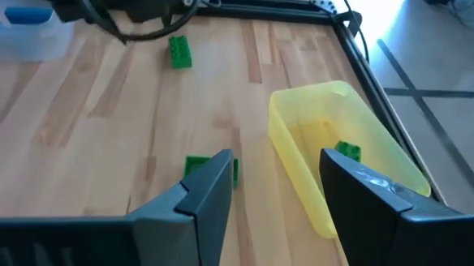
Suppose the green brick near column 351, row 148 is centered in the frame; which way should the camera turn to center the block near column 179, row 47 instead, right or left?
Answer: left
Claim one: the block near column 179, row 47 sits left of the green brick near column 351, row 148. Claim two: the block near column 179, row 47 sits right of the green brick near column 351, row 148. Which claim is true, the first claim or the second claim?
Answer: the first claim
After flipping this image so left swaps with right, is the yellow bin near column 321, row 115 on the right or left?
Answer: left
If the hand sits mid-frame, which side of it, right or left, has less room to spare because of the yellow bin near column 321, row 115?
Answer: right
